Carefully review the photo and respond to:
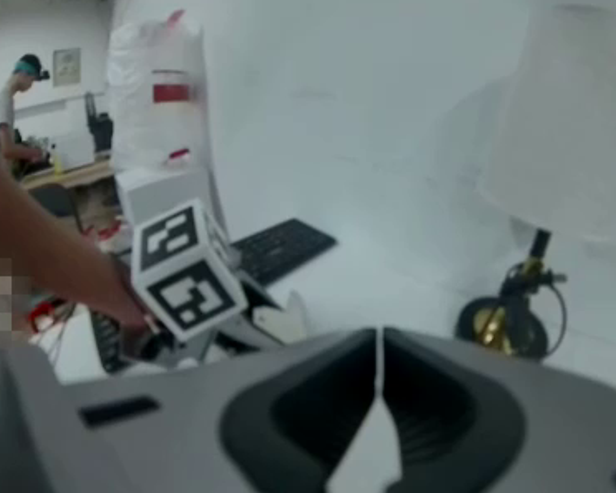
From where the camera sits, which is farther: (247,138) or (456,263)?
(247,138)

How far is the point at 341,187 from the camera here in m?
0.474

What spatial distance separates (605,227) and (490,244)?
0.214 metres

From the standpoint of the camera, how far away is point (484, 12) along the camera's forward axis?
0.581 feet

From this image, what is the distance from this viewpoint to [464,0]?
0.186m

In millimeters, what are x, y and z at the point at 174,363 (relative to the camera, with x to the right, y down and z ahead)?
(-134, 115, 241)

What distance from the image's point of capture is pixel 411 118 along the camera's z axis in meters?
0.318

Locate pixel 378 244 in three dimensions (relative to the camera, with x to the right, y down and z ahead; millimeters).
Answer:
(133, -3, 467)

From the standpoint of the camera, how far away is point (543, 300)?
27.2cm

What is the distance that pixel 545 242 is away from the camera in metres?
0.188

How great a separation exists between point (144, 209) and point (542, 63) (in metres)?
0.941

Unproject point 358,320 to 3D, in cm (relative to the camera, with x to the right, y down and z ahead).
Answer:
(7.2, 11.2, 37.0)

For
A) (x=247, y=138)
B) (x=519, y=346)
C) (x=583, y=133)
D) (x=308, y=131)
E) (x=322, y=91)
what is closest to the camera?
(x=583, y=133)

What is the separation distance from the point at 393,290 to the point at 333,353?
35.0 cm

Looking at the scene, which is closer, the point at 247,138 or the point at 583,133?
the point at 583,133

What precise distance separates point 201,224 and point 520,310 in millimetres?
328

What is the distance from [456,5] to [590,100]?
0.826 ft

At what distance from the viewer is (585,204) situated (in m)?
0.106

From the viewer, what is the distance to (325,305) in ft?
1.325

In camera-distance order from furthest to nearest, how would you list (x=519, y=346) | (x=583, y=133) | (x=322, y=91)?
(x=322, y=91) → (x=519, y=346) → (x=583, y=133)

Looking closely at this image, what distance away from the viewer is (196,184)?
0.833 m

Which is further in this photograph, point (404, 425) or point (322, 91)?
point (322, 91)

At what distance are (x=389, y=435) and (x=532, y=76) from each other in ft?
1.190
